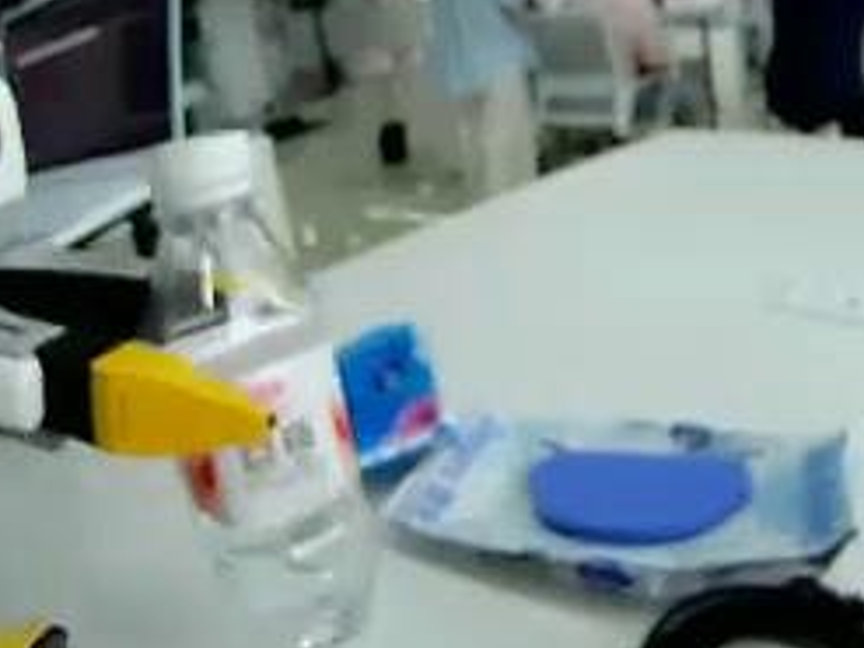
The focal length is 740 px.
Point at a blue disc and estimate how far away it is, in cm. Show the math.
Position in the image: (592, 499)
Edges: (533, 499), (746, 499)
Size in pixels = 746 - 533 = 213 px
Physical size ≈ 10.0 cm
Distance = focal length * physical size / size in pixels = 740 * 10.0 / 213 = 34.7 cm
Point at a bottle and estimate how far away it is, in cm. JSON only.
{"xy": [281, 502], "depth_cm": 21.5}
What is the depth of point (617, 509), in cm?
32.6
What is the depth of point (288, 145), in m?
5.032
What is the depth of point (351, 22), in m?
5.044
